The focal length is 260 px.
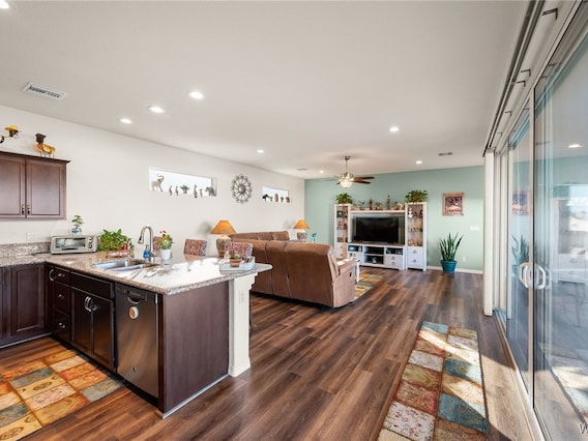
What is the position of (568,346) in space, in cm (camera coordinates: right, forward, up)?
(159, 145, -72)

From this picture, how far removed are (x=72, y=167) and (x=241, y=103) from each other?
273 cm

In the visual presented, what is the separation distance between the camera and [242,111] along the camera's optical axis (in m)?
3.34

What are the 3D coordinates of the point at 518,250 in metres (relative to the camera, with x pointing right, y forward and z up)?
(2.33, 2.64, -0.31)

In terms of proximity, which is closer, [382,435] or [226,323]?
[382,435]

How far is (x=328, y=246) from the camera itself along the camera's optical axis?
3.82m

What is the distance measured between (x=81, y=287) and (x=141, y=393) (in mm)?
1213

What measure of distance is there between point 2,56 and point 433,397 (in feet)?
14.8

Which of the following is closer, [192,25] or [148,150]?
[192,25]

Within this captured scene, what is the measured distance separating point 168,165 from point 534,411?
18.9 feet

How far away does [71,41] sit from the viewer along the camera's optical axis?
82.9 inches

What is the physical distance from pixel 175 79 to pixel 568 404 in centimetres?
382

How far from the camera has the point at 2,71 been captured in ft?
8.48

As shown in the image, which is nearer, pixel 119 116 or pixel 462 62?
pixel 462 62

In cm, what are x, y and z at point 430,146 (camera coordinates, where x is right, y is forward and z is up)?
(253, 478, 137)

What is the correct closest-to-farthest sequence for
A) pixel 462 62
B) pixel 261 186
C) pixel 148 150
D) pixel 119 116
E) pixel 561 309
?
pixel 561 309, pixel 462 62, pixel 119 116, pixel 148 150, pixel 261 186

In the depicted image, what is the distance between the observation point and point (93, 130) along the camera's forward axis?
162 inches

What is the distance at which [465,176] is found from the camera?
6.68 meters

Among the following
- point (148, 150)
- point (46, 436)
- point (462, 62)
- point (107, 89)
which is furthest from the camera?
point (148, 150)

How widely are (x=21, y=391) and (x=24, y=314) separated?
1.25m

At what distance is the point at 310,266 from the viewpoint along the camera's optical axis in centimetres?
392

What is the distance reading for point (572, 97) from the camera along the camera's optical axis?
1.36m

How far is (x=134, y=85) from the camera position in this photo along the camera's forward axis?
9.06ft
